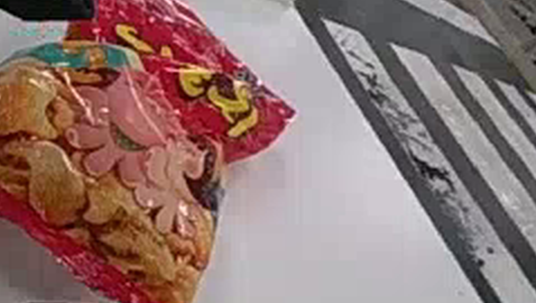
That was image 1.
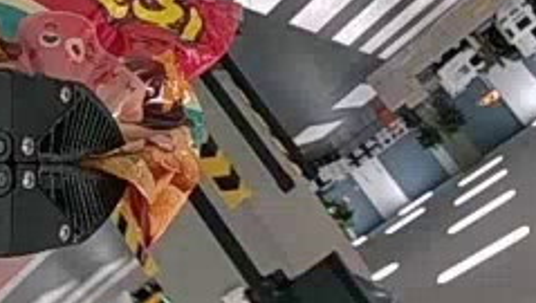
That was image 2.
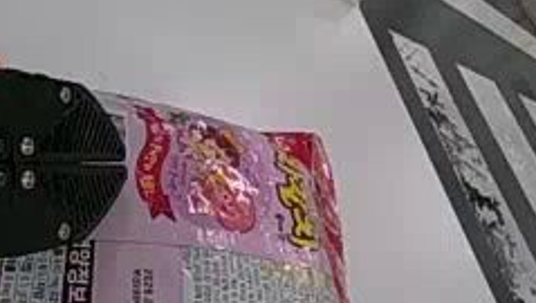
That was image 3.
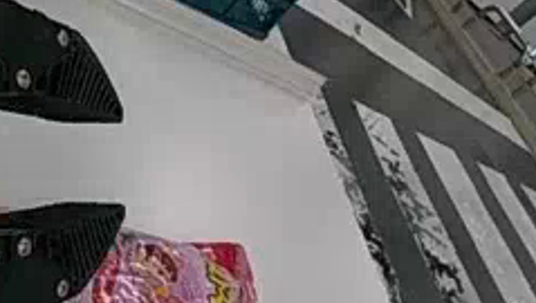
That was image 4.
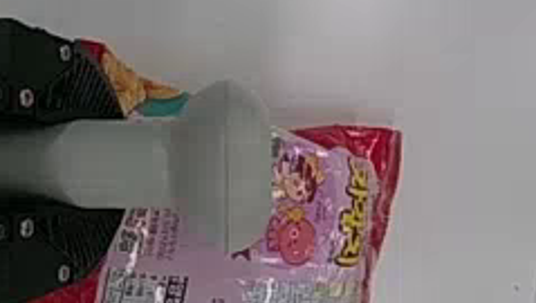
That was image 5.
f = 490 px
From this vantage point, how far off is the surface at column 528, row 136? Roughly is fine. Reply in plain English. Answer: The distance from the camera to the surface at column 528, row 136 is 48 cm.
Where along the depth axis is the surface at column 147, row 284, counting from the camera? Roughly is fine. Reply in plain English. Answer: From where the picture was taken, the surface at column 147, row 284 is about 24 cm away.
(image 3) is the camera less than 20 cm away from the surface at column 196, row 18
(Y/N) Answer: N
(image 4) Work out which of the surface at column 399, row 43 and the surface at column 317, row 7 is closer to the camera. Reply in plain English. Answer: Looking at the surface at column 399, row 43 and the surface at column 317, row 7, the camera sits closer to the surface at column 317, row 7.
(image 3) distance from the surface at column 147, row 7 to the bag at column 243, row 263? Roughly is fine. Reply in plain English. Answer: The distance from the surface at column 147, row 7 to the bag at column 243, row 263 is 25 cm.
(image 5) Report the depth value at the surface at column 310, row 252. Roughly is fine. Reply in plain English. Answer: Measured from the camera, the surface at column 310, row 252 is 29 cm away.
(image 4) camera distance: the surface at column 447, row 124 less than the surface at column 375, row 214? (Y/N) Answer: N
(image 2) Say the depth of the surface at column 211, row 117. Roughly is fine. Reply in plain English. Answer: The surface at column 211, row 117 appears at a camera distance of 250 cm.
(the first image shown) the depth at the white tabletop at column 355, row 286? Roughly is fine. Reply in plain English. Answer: The white tabletop at column 355, row 286 appears at a camera distance of 38 cm.
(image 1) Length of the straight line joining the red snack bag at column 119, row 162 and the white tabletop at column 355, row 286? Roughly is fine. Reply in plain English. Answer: The distance separating the red snack bag at column 119, row 162 and the white tabletop at column 355, row 286 is roughly 23 cm.
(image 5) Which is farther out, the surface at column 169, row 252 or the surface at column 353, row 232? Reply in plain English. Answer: Of the surface at column 169, row 252 and the surface at column 353, row 232, the camera is farther from the surface at column 353, row 232.
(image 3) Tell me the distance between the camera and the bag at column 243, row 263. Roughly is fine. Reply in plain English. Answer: The bag at column 243, row 263 lies at roughly 23 cm from the camera.
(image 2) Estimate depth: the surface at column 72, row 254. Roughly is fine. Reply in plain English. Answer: From where the picture was taken, the surface at column 72, row 254 is about 469 cm away.
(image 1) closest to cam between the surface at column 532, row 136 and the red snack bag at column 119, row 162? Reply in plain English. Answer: Of the two, the surface at column 532, row 136 and the red snack bag at column 119, row 162, the one nearest the camera is the red snack bag at column 119, row 162.
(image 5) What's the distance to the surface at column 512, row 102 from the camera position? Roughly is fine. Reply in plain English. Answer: The estimated depth of the surface at column 512, row 102 from the camera is 47 cm.
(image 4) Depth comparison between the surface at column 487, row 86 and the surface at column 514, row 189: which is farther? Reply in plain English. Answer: Measured from the camera, the farther of the surface at column 487, row 86 and the surface at column 514, row 189 is the surface at column 487, row 86.
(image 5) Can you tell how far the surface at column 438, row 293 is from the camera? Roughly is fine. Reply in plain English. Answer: Along the camera's viewing axis, the surface at column 438, row 293 is 43 cm out.
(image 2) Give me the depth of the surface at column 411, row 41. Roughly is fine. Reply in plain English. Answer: The distance between the lens and the surface at column 411, row 41 is 607 cm.
